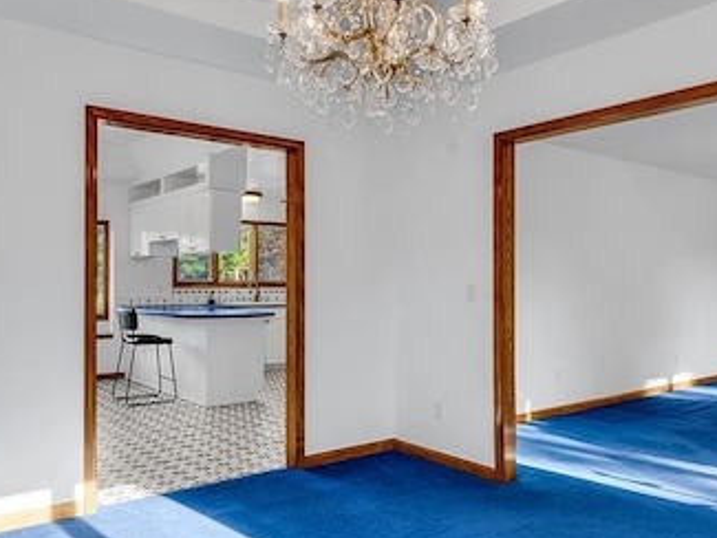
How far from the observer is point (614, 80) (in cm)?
359

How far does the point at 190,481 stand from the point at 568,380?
391 cm

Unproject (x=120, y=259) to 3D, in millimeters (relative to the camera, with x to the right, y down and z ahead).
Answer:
(-3263, -129, 8959)

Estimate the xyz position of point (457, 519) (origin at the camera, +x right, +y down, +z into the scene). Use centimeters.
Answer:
(53, 133, 346)

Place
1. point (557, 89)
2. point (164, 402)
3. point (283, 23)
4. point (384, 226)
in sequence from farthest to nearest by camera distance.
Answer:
point (164, 402) → point (384, 226) → point (557, 89) → point (283, 23)

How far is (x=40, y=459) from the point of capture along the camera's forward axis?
134 inches

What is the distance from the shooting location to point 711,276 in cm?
831

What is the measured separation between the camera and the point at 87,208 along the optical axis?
3.57 metres

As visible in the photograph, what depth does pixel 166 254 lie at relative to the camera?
8719mm

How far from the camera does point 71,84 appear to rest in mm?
3544

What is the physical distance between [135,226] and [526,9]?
687 cm

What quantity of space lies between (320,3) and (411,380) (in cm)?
307

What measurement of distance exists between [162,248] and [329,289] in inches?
183

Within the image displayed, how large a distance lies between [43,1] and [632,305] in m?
6.24

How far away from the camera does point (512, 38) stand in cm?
367

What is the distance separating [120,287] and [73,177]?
18.8ft

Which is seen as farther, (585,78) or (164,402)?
(164,402)

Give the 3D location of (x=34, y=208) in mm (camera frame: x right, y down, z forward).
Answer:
(-1690, -313, 3414)

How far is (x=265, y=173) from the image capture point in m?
8.92

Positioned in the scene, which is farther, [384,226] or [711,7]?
[384,226]

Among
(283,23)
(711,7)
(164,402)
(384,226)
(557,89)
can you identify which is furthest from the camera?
(164,402)

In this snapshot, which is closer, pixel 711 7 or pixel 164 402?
pixel 711 7

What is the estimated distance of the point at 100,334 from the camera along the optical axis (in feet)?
27.8
